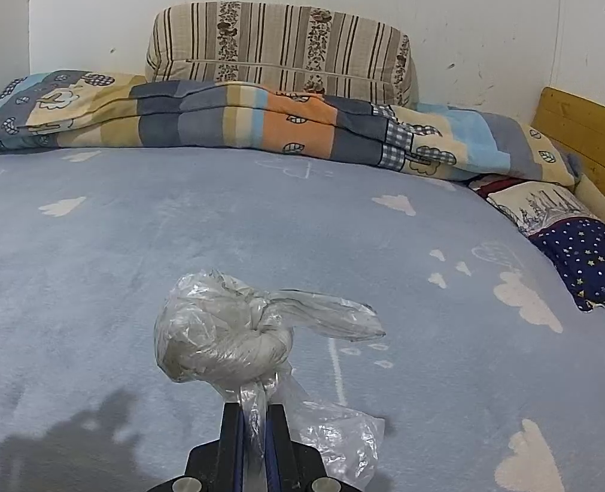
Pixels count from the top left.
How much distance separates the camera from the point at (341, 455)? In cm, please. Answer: 12.4 cm
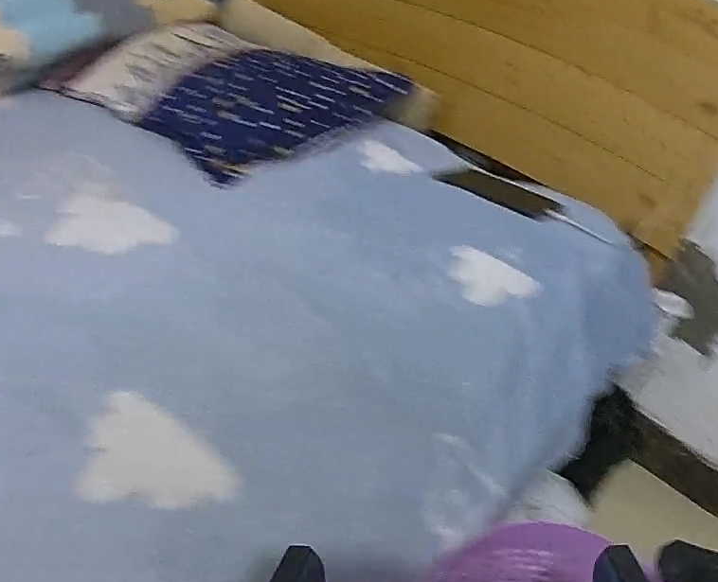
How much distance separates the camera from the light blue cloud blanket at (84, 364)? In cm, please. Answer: 36.5 cm
